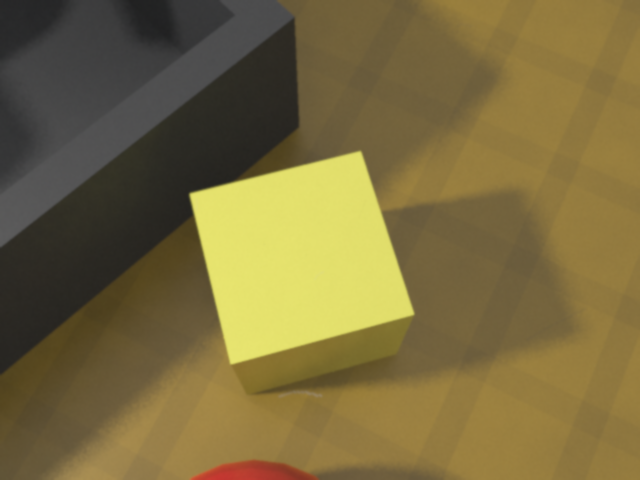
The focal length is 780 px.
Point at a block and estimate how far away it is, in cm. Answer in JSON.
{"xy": [302, 272], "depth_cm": 24.4}
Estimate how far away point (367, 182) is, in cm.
25.5
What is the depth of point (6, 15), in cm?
34.2
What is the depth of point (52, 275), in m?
0.264
